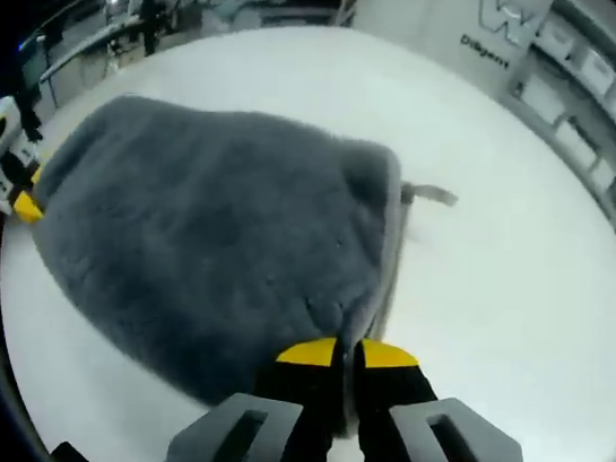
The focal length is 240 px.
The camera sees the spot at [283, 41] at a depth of 44.3 cm.
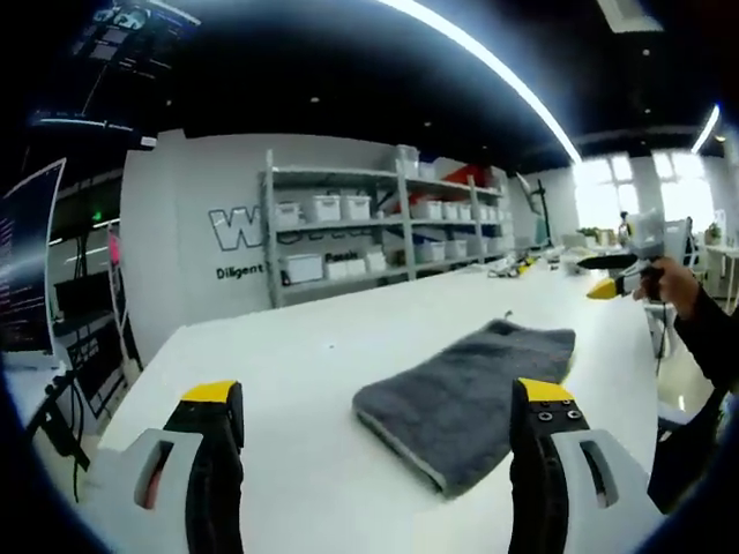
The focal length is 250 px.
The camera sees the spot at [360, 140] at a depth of 316.6 cm.
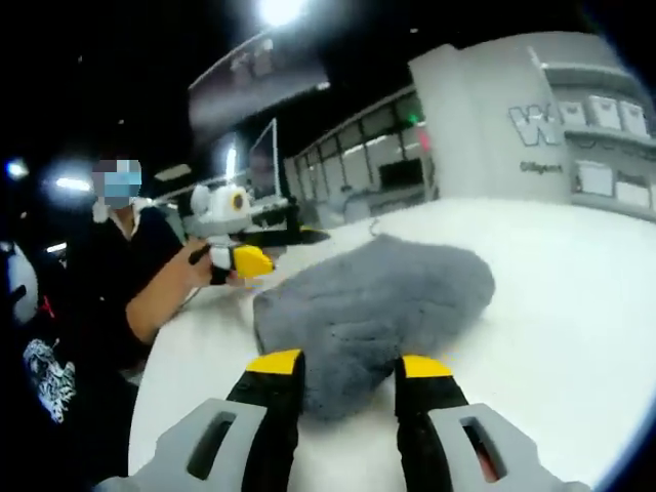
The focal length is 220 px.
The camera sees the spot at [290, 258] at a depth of 48.5 cm.
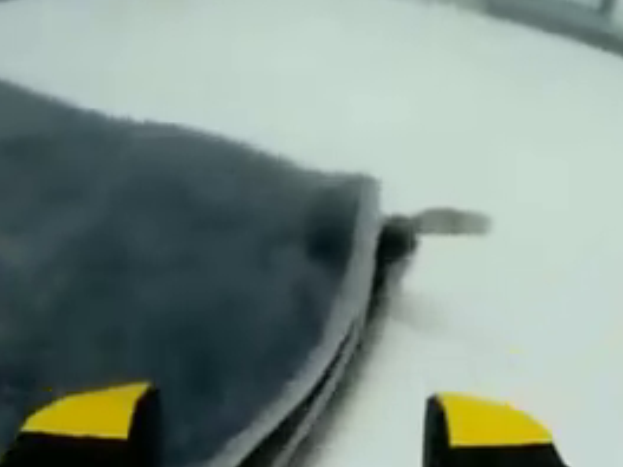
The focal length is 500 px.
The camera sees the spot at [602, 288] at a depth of 24.2 cm.
